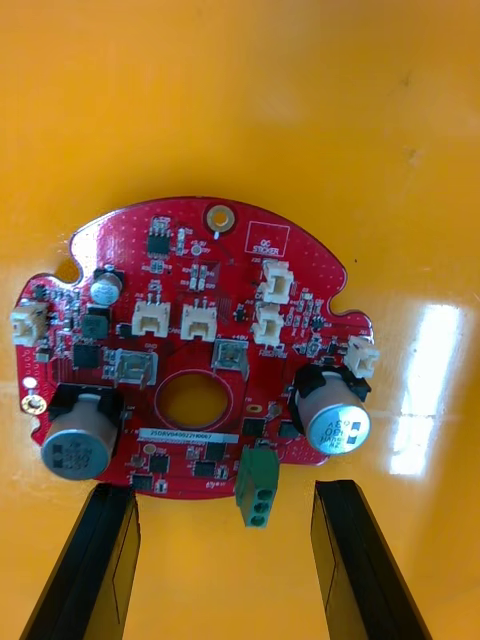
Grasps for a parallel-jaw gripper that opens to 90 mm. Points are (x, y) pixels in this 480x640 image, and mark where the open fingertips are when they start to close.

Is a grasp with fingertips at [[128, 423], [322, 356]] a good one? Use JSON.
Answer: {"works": false, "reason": "misses"}

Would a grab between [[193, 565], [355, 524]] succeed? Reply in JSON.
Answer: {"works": false, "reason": "misses"}

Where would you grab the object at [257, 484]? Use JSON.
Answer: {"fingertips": [[201, 470], [303, 480]]}

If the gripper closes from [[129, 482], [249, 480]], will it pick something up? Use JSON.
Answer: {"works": false, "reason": "misses"}

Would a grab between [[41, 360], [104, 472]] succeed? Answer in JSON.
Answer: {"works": true}

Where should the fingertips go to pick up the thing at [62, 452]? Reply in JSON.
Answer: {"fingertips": [[13, 421], [163, 416]]}

